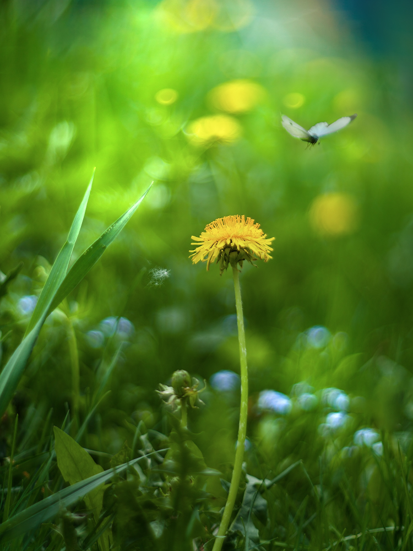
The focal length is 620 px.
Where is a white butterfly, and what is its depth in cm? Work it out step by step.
Position in the image: (315, 129)
Opposite edges: (287, 131), (353, 119)
Size in the image = sqrt((353 - 287)**2 + (131 - 119)**2) = 67 px
Physical size ~ 3.9 cm
Depth = focal length * physical size / size in the image = 620 * 3.9 / 67 = 36.1 cm
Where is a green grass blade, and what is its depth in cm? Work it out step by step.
Position in the image: (59, 264)
Opposite edges: (25, 335), (94, 172)
Size in the image = sqrt((94 - 25)**2 + (335 - 172)**2) = 177 px
Physical size ~ 9.5 cm
Depth = focal length * physical size / size in the image = 620 * 9.5 / 177 = 33.3 cm
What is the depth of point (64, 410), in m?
0.512
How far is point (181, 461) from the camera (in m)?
0.297
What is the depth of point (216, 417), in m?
0.483
